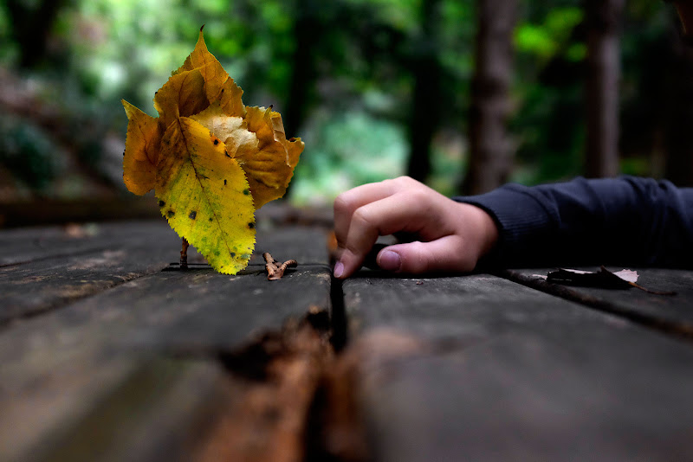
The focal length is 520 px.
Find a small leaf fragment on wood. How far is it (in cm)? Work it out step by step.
Location: (599, 279)
Endpoints: (539, 276), (674, 293)
Size in pixels = √((674 − 539)² + (293 − 276)²) = 136 px
Physical size ≈ 7.0 cm
Depth = focal length × physical size / size in pixels = 520 × 7.0 / 136 = 26.8 cm
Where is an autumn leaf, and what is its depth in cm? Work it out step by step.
Location: (208, 159)
Endpoints: (201, 29), (241, 268)
Size in pixels = √((241 − 201)² + (268 − 29)²) = 242 px
Physical size ≈ 12.6 cm
Depth = focal length × physical size / size in pixels = 520 × 12.6 / 242 = 27.1 cm
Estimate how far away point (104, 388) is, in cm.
15.7
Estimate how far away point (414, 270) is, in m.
0.308
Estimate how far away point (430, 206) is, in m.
0.326
